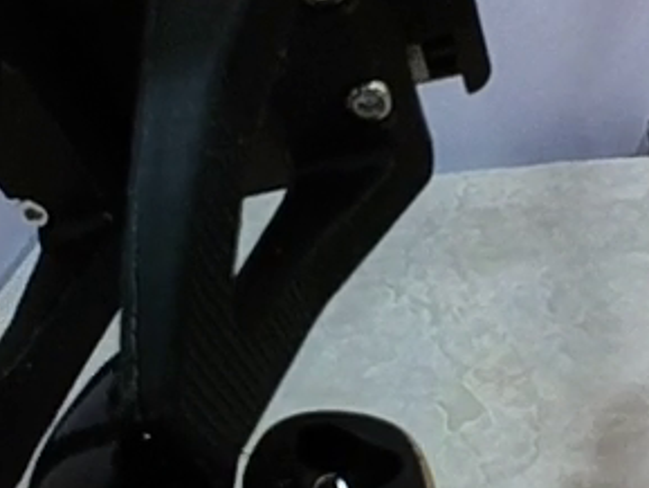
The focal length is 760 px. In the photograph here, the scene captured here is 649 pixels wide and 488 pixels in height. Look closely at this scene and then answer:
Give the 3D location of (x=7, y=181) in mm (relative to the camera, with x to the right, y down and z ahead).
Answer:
(-55, -11, 124)

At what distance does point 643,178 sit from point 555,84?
0.477ft

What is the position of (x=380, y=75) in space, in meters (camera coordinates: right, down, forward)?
(0.008, -0.025, 0.113)

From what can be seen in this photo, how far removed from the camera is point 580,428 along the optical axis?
0.462 m

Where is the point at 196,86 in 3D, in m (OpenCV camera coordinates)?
(-0.013, -0.016, 0.078)

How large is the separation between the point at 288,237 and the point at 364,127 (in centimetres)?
2.3

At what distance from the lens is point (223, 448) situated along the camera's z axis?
7.7cm

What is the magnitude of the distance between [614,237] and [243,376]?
1.972ft

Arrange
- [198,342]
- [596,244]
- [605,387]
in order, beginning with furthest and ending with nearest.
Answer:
[596,244] → [605,387] → [198,342]

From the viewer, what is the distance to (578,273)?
595 mm

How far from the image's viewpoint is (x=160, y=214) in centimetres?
7.4

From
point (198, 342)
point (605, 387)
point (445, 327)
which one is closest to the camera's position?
point (198, 342)

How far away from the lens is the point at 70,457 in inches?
2.88

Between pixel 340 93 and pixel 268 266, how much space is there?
3.1 cm

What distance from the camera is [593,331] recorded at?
0.533 meters

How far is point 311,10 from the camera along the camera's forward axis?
104mm

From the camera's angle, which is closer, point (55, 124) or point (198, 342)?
point (198, 342)

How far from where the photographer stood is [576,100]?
2.540 ft

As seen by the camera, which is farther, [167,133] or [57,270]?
[57,270]

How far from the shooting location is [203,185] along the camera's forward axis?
0.075 meters

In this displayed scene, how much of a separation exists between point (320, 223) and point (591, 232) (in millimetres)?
578

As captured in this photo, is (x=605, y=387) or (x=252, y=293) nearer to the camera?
(x=252, y=293)

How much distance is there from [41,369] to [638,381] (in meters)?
0.465
